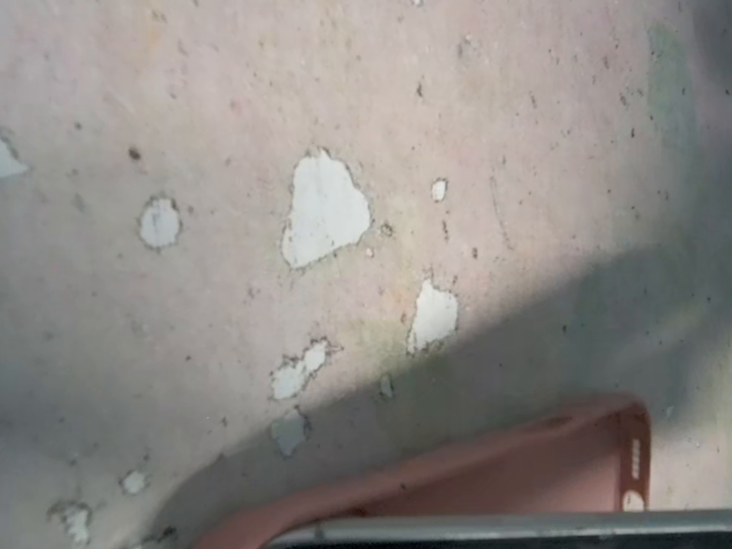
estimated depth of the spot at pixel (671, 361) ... 213 mm.
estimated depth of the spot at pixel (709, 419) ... 240 mm.
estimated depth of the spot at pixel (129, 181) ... 88 mm.
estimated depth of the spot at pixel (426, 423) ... 130 mm.
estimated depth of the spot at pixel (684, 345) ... 220 mm.
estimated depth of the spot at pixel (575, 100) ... 167 mm.
